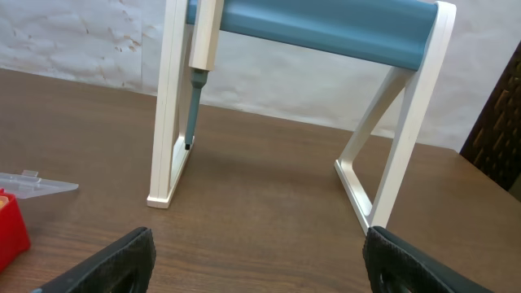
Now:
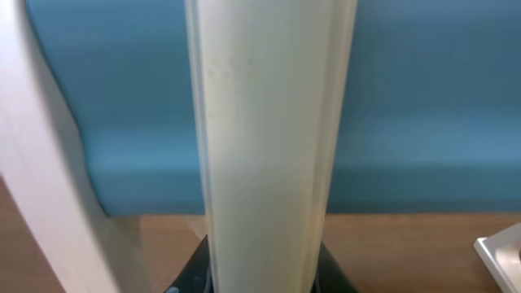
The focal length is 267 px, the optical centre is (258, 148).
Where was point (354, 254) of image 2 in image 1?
[270, 157]
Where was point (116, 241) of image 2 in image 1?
[187, 30]
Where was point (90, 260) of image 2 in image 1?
[180, 29]
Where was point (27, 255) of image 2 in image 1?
[45, 117]
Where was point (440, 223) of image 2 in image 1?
[323, 156]
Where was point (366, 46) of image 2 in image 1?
out of view
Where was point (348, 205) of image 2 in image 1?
[265, 31]
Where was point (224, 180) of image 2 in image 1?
out of view
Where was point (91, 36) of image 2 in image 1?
out of view
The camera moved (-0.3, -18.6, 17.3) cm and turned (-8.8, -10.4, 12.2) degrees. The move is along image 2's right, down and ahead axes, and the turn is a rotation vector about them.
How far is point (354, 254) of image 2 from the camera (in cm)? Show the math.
Same point in image 1: (270, 157)
Lens distortion: small
Corrected for the turn = (270, 157) rotated by (8.8, 10.4, -12.2) degrees = (317, 108)
Disparity in y = 108 − 254 = -146 px
Pixels from centre = 108 − 148 = -40 px
Depth = (focal length × move down − pixels from centre × move ahead) ÷ disparity = (267 × (-18.6) − (-40) × 17.3) ÷ (-146) = (-4966.2 − (-692)) ÷ (-146) = -4274.2 ÷ (-146) = 29.3 cm
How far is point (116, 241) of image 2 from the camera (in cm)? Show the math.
Same point in image 1: (187, 30)
Lens distortion: small
Corrected for the turn = (187, 30) rotated by (8.8, 10.4, -12.2) degrees = (205, -3)
Disparity in y = -3 − 241 = -244 px
Pixels from centre = -3 − 148 = -151 px
Depth = (focal length × move down − pixels from centre × move ahead) ÷ disparity = (267 × (-18.6) − (-151) × 17.3) ÷ (-244) = (-4966.2 − (-2612.3)) ÷ (-244) = -2353.9 ÷ (-244) = 9.6 cm
